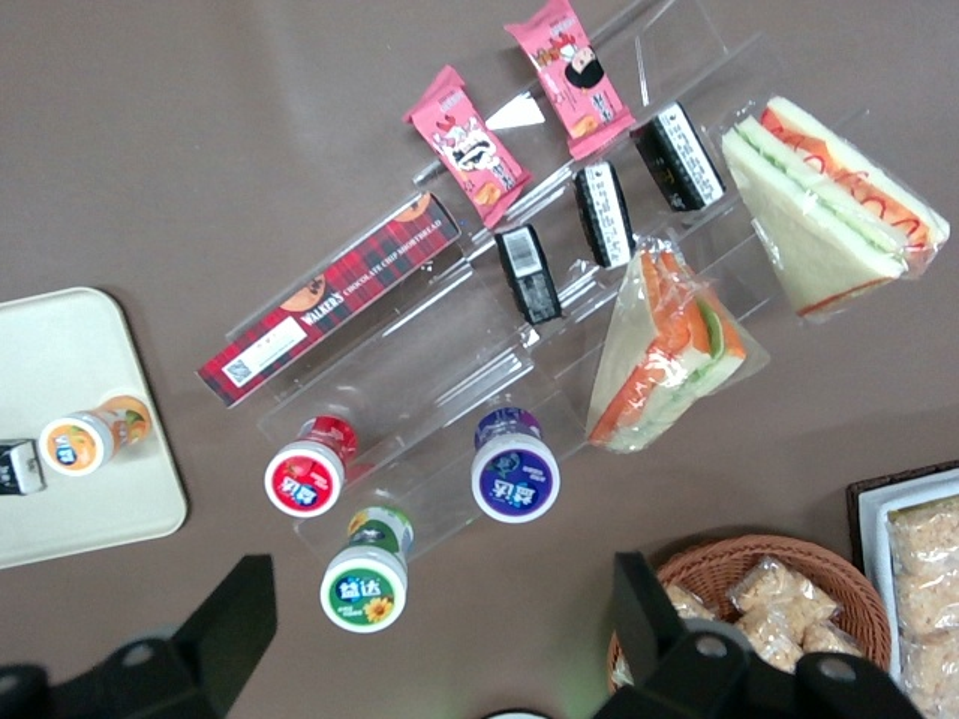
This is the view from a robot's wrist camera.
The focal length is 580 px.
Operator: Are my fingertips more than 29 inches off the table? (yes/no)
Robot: No
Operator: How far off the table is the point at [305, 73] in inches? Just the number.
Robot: 0.0
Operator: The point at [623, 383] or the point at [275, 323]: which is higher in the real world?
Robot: point at [623, 383]
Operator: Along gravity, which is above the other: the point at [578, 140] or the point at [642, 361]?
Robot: point at [642, 361]
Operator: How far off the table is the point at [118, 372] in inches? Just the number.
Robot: 0.0
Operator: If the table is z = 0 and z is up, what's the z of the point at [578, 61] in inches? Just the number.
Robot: 2.7
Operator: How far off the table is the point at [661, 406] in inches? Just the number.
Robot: 8.3
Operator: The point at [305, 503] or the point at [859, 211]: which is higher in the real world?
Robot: point at [859, 211]
